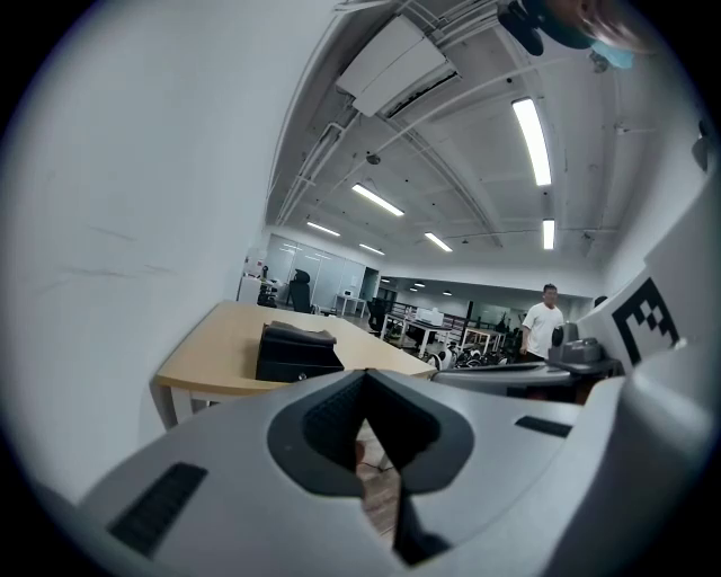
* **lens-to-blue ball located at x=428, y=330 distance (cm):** blue ball not found
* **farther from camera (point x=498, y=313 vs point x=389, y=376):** point x=498, y=313
